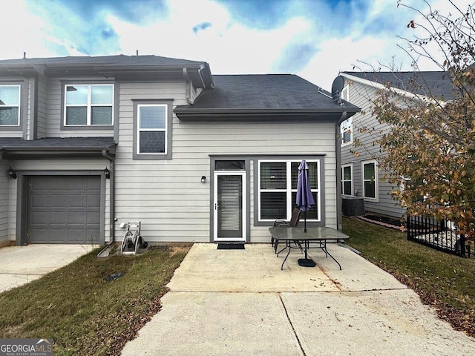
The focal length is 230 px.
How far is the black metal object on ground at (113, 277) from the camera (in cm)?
413.3
